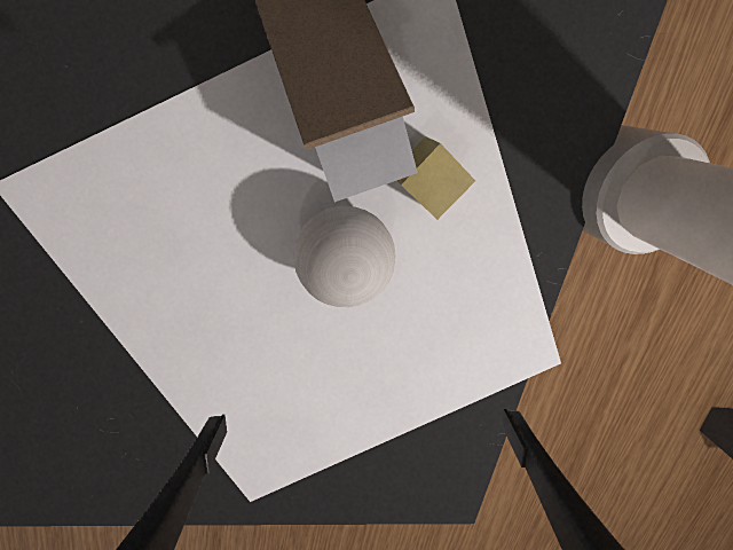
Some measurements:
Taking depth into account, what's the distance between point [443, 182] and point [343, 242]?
about 0.077 meters
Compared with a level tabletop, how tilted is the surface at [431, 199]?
about 0 deg
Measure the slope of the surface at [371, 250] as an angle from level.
about 36 deg
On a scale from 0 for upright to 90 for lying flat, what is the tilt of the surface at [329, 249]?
about 53 deg
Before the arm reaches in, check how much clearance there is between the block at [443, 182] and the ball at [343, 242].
about 0.026 meters
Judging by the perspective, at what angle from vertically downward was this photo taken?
about 25 deg
